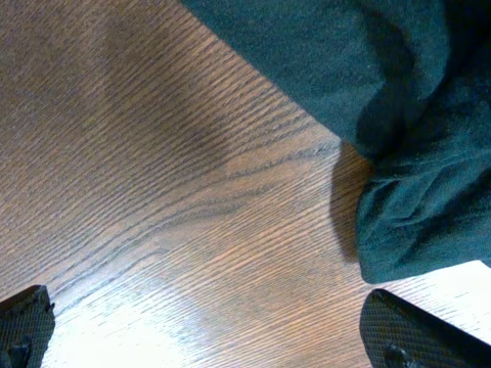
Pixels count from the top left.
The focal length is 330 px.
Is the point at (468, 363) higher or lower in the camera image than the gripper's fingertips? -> lower
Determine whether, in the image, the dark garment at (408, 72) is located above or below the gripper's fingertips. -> above
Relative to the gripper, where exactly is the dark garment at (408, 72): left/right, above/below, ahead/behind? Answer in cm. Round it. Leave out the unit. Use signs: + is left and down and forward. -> [-7, -6, 5]
